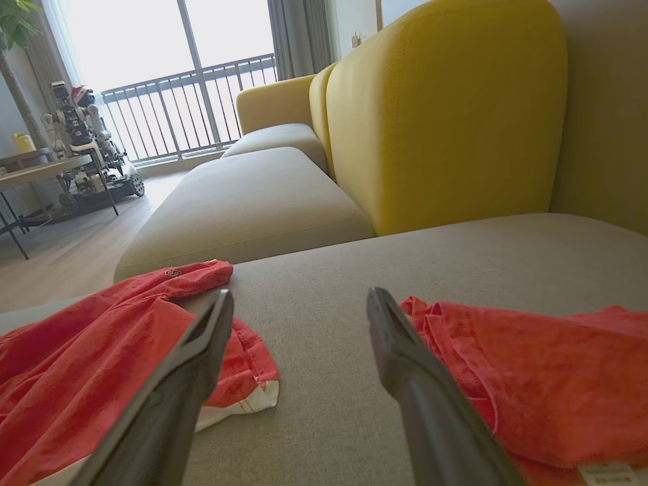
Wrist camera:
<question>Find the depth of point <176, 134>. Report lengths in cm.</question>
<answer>approximately 332.8 cm</answer>
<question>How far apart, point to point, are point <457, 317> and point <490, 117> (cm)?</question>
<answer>approximately 44.7 cm</answer>
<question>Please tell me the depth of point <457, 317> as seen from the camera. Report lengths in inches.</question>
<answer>approximately 8.8 in</answer>
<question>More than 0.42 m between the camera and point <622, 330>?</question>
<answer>no</answer>
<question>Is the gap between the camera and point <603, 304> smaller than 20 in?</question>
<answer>yes</answer>
